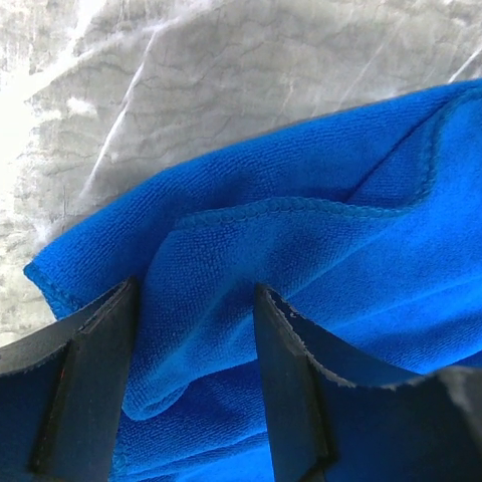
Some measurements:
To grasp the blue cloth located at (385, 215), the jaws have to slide right.
